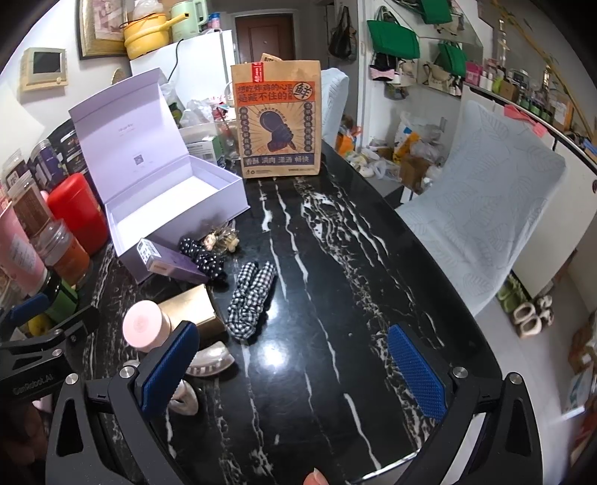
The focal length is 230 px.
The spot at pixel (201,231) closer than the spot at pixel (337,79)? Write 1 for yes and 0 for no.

1

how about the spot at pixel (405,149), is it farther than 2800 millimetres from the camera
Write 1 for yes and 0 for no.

0

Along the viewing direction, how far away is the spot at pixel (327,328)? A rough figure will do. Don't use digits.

Two hundred thirty-two millimetres

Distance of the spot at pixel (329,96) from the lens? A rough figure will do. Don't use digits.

Five hundred forty-nine millimetres

